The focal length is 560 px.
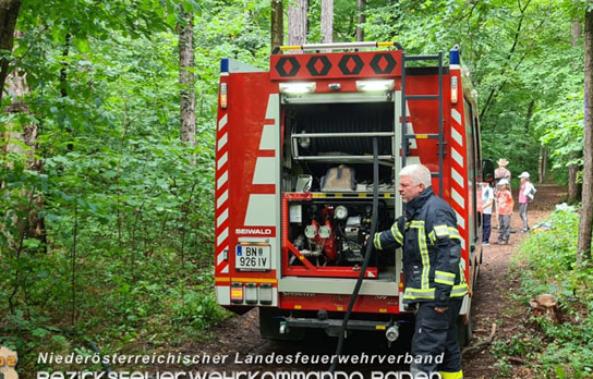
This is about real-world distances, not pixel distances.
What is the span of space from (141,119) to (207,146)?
2.47 metres

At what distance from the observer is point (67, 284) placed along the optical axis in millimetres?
6464

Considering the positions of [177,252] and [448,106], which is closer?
[448,106]

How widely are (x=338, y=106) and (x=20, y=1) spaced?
3.22 m

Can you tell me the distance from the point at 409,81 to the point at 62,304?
464cm

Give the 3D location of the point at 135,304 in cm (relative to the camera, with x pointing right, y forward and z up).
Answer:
(-202, 693, -145)

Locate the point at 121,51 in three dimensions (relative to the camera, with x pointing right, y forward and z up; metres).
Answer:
(-2.81, 8.89, 2.21)

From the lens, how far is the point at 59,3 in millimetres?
4663

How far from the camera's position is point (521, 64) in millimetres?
21105

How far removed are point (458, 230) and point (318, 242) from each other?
59.5 inches

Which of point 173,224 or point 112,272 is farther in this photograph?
point 173,224

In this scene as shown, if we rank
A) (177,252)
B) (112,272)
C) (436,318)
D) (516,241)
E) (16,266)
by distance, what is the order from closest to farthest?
(436,318), (16,266), (112,272), (177,252), (516,241)

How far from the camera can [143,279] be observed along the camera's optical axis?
7.95m

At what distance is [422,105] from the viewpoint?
5212 millimetres

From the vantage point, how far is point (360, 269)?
5448 millimetres

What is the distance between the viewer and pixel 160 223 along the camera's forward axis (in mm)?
9566

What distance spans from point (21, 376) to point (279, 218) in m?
2.77

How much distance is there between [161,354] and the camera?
5800 mm

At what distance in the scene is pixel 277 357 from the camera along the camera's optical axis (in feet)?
20.1

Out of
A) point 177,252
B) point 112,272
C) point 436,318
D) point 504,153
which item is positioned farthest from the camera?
point 504,153

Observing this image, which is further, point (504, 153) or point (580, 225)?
point (504, 153)

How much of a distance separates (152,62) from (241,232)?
5.17 meters

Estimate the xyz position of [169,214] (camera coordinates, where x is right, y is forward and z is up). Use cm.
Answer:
(-219, 954, -42)
